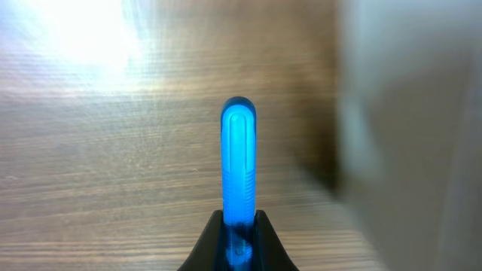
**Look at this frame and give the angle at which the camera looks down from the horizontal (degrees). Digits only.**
68

